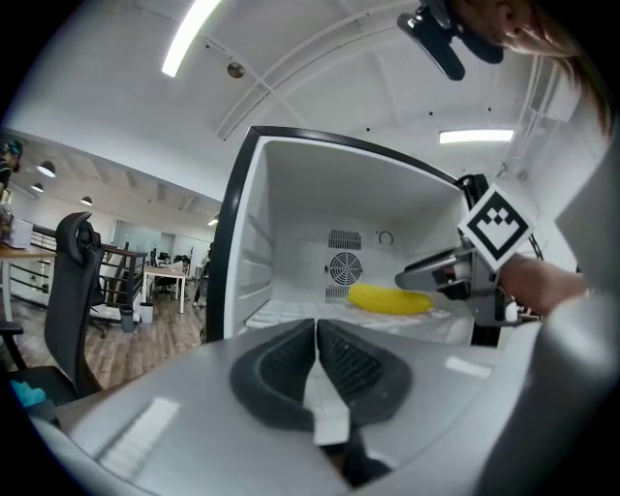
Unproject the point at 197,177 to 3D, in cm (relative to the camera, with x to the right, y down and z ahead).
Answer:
(-201.3, -118.6, 201.7)

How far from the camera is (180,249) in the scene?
3.310m

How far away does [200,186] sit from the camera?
2084 millimetres

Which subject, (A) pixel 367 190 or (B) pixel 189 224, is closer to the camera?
(A) pixel 367 190

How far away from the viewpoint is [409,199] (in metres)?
0.263

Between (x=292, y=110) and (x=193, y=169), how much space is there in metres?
1.936

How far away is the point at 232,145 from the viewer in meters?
2.431

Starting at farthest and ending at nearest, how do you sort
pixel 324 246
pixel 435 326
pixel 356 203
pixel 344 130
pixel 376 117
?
pixel 344 130 > pixel 376 117 > pixel 324 246 > pixel 356 203 > pixel 435 326

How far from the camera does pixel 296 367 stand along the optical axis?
0.081 m

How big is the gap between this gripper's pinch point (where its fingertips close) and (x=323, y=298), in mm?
244

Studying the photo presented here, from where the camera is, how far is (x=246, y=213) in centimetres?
15.1

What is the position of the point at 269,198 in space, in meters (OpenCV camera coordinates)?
(-0.071, -0.079, 0.230)

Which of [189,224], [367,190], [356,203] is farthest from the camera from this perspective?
[189,224]

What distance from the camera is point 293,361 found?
0.078 m

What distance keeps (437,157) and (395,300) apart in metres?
2.753

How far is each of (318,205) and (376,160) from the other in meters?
0.168

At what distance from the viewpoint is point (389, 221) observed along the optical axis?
1.251 feet

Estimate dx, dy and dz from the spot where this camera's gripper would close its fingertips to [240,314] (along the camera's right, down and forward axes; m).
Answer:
(-0.089, 0.024, 0.036)

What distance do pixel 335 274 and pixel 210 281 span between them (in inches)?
10.94

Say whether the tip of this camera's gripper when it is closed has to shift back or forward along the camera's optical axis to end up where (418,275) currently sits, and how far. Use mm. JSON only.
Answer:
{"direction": "forward", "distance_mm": 59}

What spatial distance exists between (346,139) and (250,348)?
253mm

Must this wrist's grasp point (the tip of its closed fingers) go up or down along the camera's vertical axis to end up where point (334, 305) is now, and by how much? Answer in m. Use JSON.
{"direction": "down", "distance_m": 0.081}

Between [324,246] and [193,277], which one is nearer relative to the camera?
[324,246]

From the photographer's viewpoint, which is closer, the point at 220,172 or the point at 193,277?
the point at 220,172

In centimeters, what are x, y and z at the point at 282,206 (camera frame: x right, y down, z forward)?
(-7.3, -9.3, 33.8)

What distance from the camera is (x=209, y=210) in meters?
3.796

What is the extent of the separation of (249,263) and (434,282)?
0.771ft
